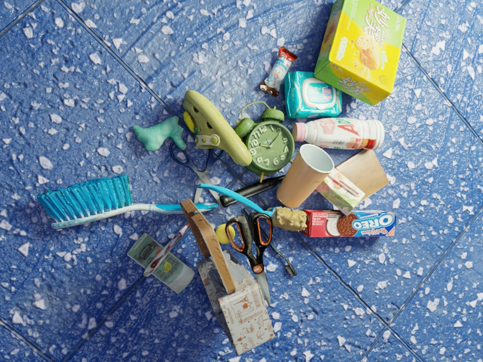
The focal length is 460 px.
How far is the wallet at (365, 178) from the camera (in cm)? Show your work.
Opposite edges: (353, 155), (376, 191)
Real size across the line of sight ≈ 9.7 cm
Size in pixels = √((376 − 353)² + (191 − 155)²) = 43 px
Depth = focal length × real size ÷ size in pixels = 460 × 9.7 ÷ 43 = 103.8 cm
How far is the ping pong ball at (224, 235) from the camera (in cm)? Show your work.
Opposite edges: (225, 223), (225, 244)
Real size across the line of sight ≈ 4.2 cm
Size in pixels = 244 − 223 = 21 px
Depth = focal length × real size ÷ size in pixels = 460 × 4.2 ÷ 21 = 92.0 cm
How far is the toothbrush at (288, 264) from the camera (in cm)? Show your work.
Opposite edges: (246, 208), (294, 276)
Real size across the line of sight ≈ 17.7 cm
Size in pixels = √((294 − 246)² + (276 − 208)²) = 83 px
Depth = focal length × real size ÷ size in pixels = 460 × 17.7 ÷ 83 = 98.1 cm
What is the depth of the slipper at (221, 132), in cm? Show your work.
Opposite edges: (187, 90), (246, 166)
Real size across the line of sight ≈ 18.7 cm
Size in pixels = √((246 − 187)² + (166 − 90)²) = 96 px
Depth = focal length × real size ÷ size in pixels = 460 × 18.7 ÷ 96 = 89.6 cm
